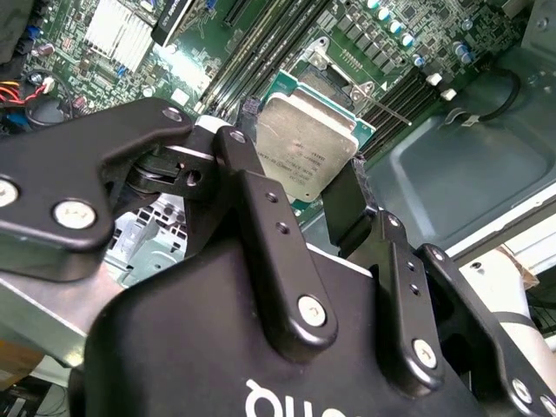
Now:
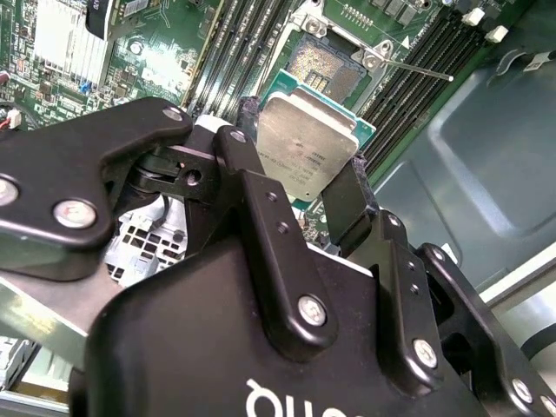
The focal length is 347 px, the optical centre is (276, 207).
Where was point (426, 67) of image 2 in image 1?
[394, 109]
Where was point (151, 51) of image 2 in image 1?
[184, 53]
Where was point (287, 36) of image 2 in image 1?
[295, 64]
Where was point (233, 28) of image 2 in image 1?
[255, 49]
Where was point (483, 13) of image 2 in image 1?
[441, 78]
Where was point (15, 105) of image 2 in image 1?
[51, 74]
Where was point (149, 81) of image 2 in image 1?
[176, 76]
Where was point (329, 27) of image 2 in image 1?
[329, 64]
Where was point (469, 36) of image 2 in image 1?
[429, 91]
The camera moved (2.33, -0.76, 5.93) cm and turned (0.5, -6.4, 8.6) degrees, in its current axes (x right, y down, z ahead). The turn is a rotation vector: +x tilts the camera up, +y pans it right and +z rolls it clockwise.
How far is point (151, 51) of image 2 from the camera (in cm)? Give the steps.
Same point in image 1: (184, 53)
Lens distortion: small
Without the rotation = (184, 53) rotated by (-0.5, 6.4, -8.6) degrees = (204, 73)
Parallax in x = 204 - 151 = 53 px
Pixels from centre = 204 - 276 = -72 px
Depth = (focal length * move right - pixels from centre * move ahead) / parallax = (347 * 2.33 - (-72) * 5.93) / 53 = (808.51 - (-426.96)) / 53 = 1235.47 / 53 = 23.3 cm
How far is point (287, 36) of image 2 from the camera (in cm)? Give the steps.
Same point in image 1: (295, 64)
Lens distortion: small
Without the rotation = (295, 64) rotated by (-0.5, 6.4, -8.6) degrees = (312, 62)
Parallax in y = 62 - 36 = 26 px
Pixels from centre = 62 - 207 = -145 px
Depth = (focal length * move down - pixels from centre * move ahead) / parallax = (347 * (-0.76) - (-145) * 5.93) / 26 = (-263.72 - (-859.85)) / 26 = 596.13 / 26 = 22.9 cm
